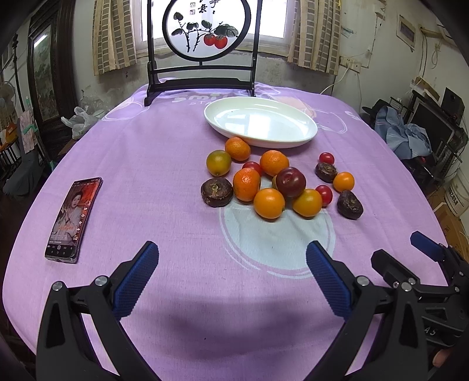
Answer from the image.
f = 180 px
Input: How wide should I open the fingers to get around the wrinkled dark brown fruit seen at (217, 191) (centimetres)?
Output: 4.1 centimetres, roughly.
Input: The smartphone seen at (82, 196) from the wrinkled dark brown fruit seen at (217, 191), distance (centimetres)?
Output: ~22.5 centimetres
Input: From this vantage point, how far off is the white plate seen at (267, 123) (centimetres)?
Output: Somewhere near 39.6 centimetres.
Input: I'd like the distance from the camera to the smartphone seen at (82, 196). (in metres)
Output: Roughly 0.218 metres from the viewpoint.
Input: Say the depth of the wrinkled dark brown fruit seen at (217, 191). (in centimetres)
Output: 23.0 centimetres, roughly.
